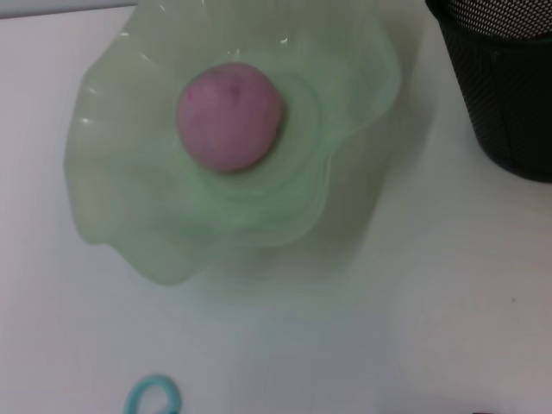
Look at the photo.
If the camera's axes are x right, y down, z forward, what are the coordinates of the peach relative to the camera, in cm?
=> (-2.9, -5.1, 29.0)
